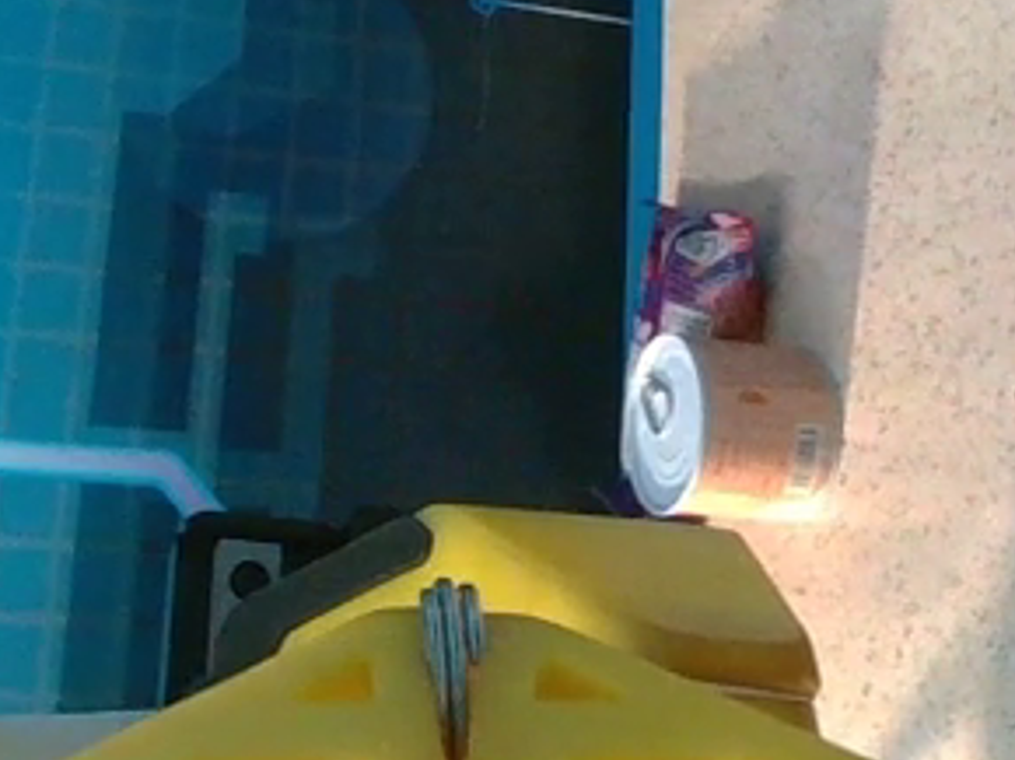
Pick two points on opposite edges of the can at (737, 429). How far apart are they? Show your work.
Actual span: about 9.5 cm
Edge pixels: (624, 425), (840, 434)
Span in pixels = sqrt((840 - 624)^2 + (434 - 425)^2) = 216 px
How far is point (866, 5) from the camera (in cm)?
57.7
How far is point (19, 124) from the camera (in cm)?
75.2
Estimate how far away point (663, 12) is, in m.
0.793
